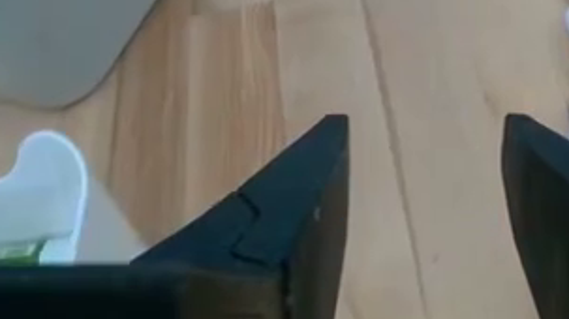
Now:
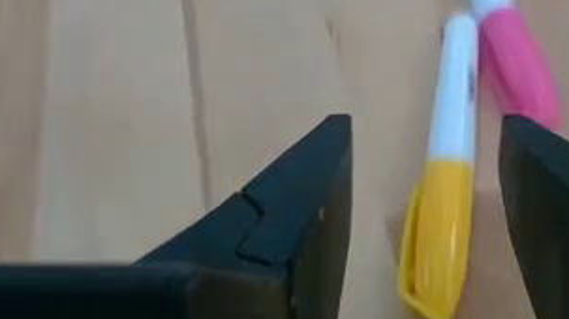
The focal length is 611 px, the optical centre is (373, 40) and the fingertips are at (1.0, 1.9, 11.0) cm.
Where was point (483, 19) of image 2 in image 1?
out of view
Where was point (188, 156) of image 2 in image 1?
[396, 210]
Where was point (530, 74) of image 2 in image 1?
out of view
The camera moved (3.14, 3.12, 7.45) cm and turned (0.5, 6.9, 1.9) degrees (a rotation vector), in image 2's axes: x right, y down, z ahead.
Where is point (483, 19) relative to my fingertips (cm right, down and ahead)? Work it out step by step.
In image 1: out of view, so can't triangulate
Depth: about 18.0 cm
Right of the camera = (x - centre x) * depth / focal length = (483 - 373) * 18.0 / 611 = 3.2 cm
Down from the camera = (y - centre y) * depth / focal length = (19 - 40) * 18.0 / 611 = -0.6 cm
From the fingertips = (right, down, depth) - fingertips = (3.2, -0.6, 18.0) - (1.0, 1.9, 11.0) = (2.2, -2.5, 7.0) cm
Is that point where the fingertips would close? no
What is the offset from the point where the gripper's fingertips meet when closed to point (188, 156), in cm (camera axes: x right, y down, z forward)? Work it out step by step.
In image 1: (396, 210)
Lens distortion: small
Without the rotation = (396, 210) rotated by (-0.5, -6.9, -1.9) degrees = (328, 217)
Parallax in x = 328 - 188 = 140 px
Pixels from centre = 328 - 373 = -45 px
Depth = (focal length * move right - pixels from centre * move ahead) / parallax = (611 * 3.14 - (-45) * 7.45) / 140 = (1918.54 - (-335.25)) / 140 = 2253.79 / 140 = 16.1 cm
Right of the camera = (x - centre x) * depth / focal length = (188 - 373) * 16.1 / 611 = -4.9 cm
Down from the camera = (y - centre y) * depth / focal length = (156 - 40) * 16.1 / 611 = 3.1 cm
From the fingertips = (right, down, depth) - fingertips = (-4.9, 3.1, 16.1) - (1.0, 1.9, 11.0) = (-5.9, 1.2, 5.1) cm
Is that point where the fingertips would close? no
